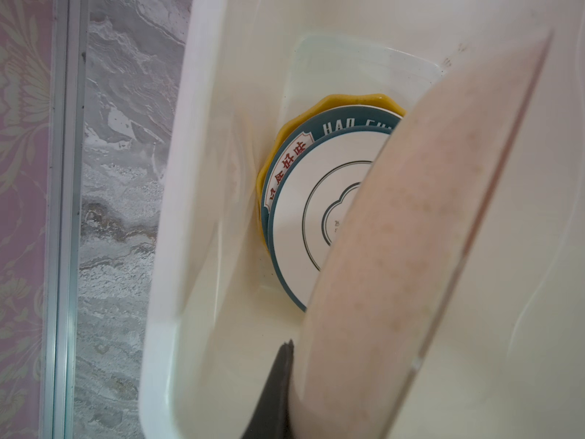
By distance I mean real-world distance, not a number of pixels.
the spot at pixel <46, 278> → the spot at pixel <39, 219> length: 3 in
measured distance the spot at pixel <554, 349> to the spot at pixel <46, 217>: 20 in
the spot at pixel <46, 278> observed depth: 12 in
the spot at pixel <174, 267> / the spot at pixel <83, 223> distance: 10 in
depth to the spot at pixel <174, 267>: 4 in
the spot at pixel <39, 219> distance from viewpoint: 13 in
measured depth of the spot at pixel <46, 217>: 13 in
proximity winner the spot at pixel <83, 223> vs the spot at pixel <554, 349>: The spot at pixel <554, 349>
